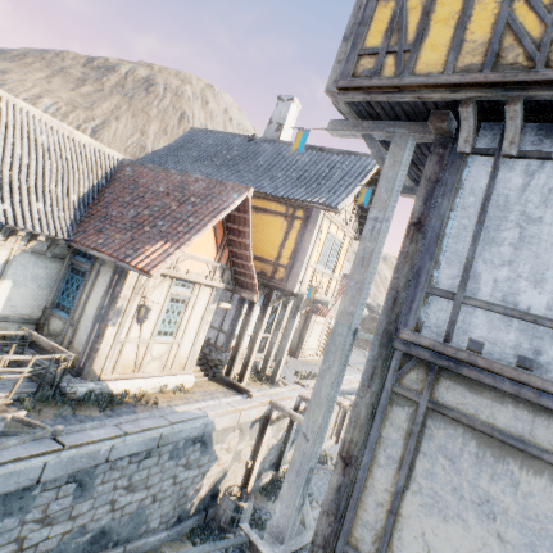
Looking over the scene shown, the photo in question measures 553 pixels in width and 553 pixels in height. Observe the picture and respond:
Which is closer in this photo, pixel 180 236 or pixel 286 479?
pixel 286 479

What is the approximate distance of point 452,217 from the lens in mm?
4829

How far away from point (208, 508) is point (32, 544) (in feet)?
20.2

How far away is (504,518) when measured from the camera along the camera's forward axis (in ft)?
13.4

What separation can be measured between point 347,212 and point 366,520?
496 inches

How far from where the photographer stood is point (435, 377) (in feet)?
15.3

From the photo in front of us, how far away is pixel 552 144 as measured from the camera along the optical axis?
434cm

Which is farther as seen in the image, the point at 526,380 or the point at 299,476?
the point at 299,476

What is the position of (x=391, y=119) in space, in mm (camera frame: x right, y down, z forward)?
(1729, -2348, 5821)

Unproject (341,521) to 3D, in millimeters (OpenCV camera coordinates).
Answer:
(761, 2749, 5025)

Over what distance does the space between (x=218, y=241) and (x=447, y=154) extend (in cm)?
852

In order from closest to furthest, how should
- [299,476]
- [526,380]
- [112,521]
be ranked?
[526,380] < [299,476] < [112,521]

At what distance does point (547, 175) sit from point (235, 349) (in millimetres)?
12685

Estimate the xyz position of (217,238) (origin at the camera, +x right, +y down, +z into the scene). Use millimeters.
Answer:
(-1774, -1237, 12533)

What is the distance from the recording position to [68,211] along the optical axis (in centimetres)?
1134

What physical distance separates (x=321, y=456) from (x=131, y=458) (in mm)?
13618

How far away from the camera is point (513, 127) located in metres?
4.40

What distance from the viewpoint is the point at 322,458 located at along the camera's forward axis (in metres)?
21.1

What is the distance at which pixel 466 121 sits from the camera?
15.4 feet

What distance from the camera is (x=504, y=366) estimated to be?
4.23m

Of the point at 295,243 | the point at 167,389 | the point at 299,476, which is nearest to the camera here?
the point at 299,476

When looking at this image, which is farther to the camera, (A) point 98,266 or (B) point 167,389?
(B) point 167,389

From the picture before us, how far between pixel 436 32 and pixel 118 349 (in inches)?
389
